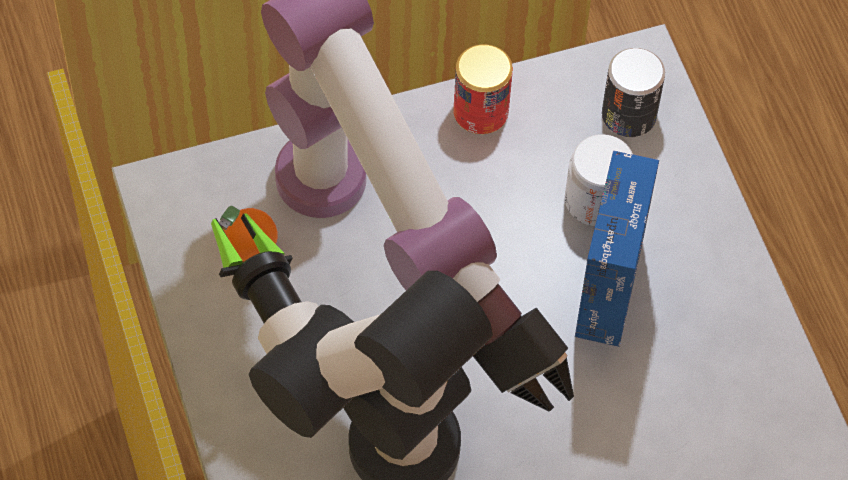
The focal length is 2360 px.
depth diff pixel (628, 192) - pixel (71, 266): -1.0m
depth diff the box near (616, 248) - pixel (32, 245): -1.0m
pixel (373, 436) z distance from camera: 2.8m
